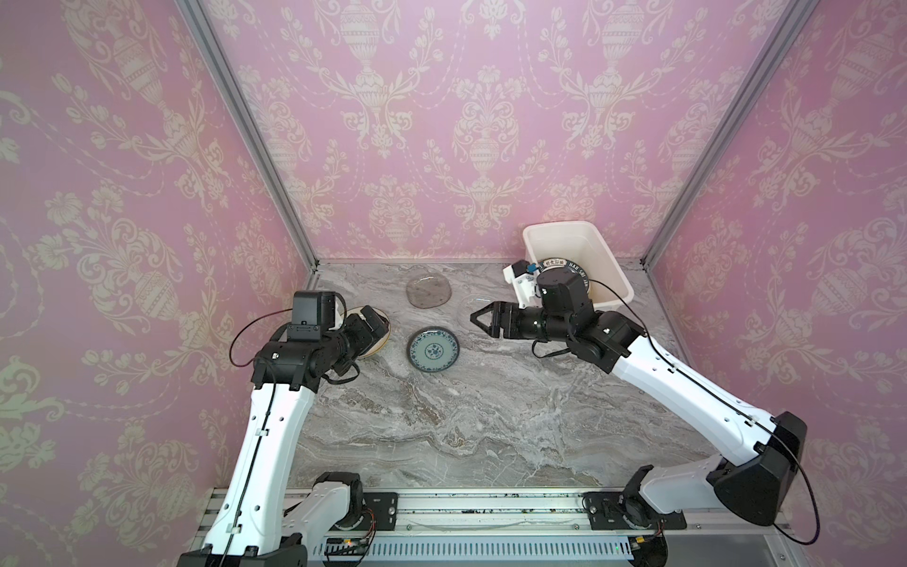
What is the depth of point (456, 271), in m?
1.215
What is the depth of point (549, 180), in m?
1.028
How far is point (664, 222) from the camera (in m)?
1.133
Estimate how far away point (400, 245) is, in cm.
122.4
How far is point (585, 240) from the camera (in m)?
1.121
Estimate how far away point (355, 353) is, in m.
0.633
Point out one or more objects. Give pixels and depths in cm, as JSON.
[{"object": "grey smoked glass plate", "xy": [427, 290], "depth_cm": 115.8}]
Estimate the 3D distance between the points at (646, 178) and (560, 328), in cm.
70.5
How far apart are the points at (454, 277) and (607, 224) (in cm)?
53.8
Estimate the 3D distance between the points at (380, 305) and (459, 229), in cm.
36.2
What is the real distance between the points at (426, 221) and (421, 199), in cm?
9.2
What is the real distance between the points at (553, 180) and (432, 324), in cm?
55.9
